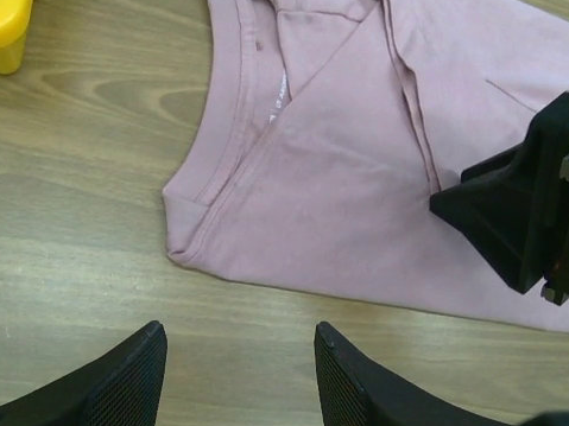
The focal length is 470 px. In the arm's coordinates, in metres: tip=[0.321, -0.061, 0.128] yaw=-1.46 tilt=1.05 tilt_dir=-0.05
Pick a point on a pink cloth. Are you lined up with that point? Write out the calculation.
Pink cloth: pixel (355, 97)
Spot straight below the gripper: (190, 338)
Offset right in the image ≈ 0.102 m
Offset up in the image ≈ 0.154 m
Image right, in the arm's axes = (cos(yaw), sin(yaw)) = (cos(-1.46), sin(-1.46)) = (0.111, -0.994)
Image up, in the arm's axes = (-sin(yaw), cos(yaw)) = (0.994, 0.111)
Move = offset right × image right + offset up × image up = 0.102 × (0.111, -0.994) + 0.154 × (0.994, 0.111) = (0.164, -0.084) m
Target = tip + move = (0.321, -0.061) + (0.164, -0.084) = (0.485, -0.145) m
Length of the move = √(0.164² + (-0.084)²) = 0.184 m
Lined up (within 0.02 m)? 0.184 ≥ 0.02, so no
